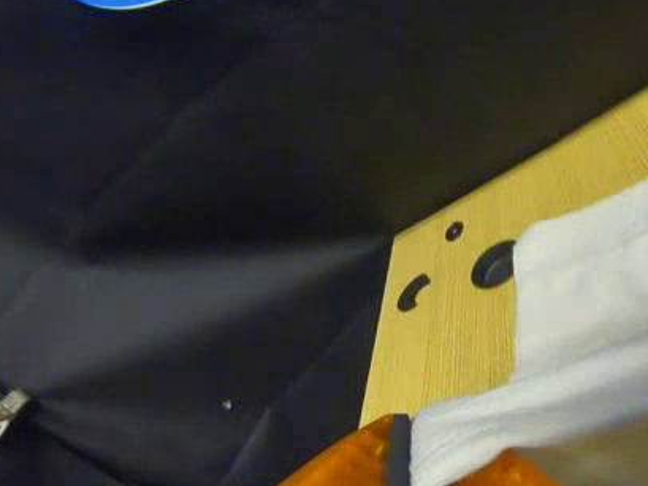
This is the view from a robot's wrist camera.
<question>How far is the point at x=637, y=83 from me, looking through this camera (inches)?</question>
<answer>Approx. 14.2 inches</answer>
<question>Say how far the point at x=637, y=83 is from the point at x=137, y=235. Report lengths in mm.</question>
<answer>Approx. 534 millimetres</answer>
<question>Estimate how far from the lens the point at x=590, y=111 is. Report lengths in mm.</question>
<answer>Approx. 395 millimetres</answer>
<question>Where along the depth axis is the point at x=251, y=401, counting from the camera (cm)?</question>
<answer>Approx. 64.5 centimetres</answer>
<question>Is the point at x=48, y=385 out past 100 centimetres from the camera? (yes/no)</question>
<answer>No</answer>
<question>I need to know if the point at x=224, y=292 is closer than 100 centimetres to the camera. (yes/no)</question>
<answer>Yes</answer>
